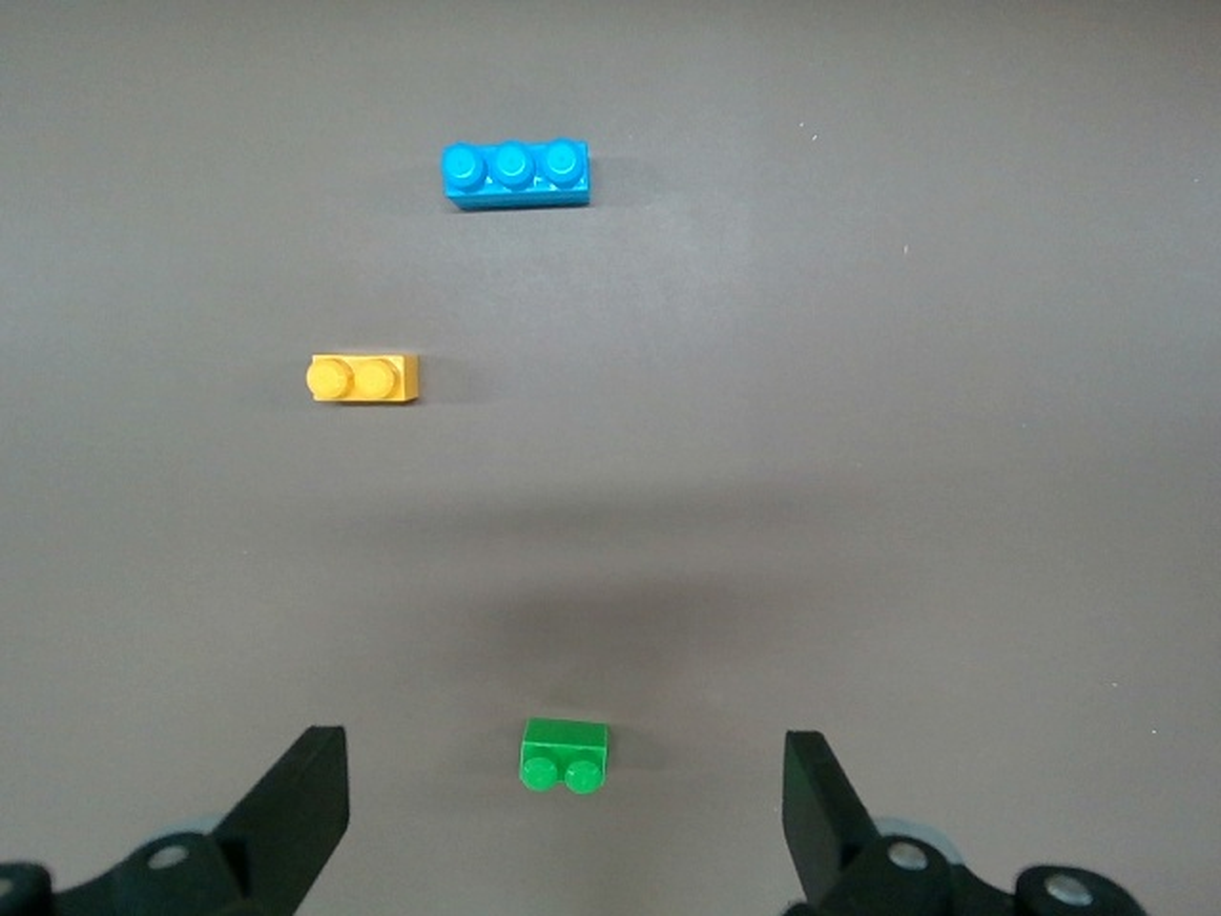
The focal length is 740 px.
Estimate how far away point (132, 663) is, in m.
0.571
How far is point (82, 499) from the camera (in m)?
0.550
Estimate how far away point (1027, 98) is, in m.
0.515
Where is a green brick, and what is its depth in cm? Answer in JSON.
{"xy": [567, 754], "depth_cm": 54.4}
